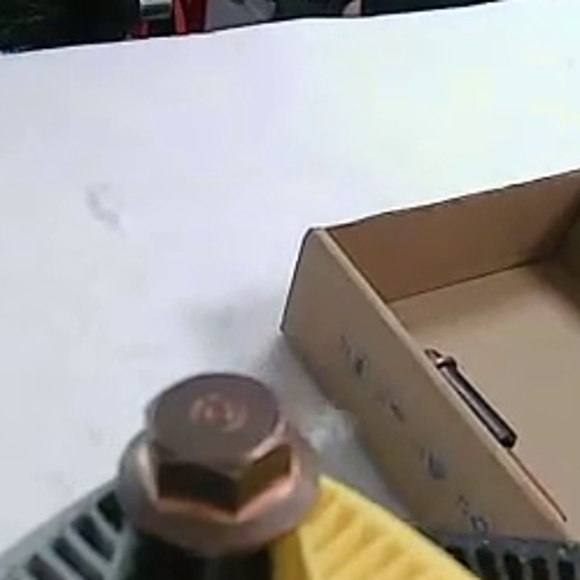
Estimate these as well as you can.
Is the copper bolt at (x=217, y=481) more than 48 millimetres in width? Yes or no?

No

